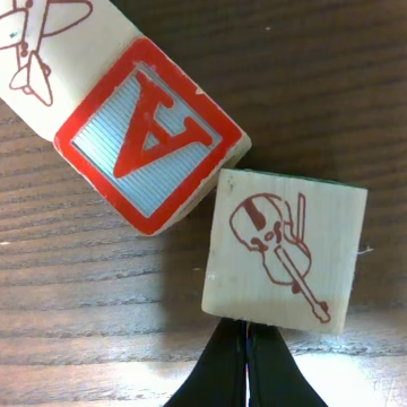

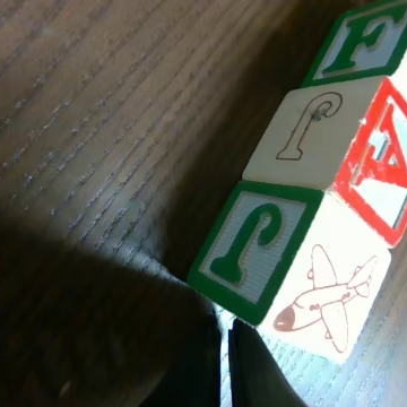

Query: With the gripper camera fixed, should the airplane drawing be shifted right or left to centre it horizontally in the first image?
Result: Right
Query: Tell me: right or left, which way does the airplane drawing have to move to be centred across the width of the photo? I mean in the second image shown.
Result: Left
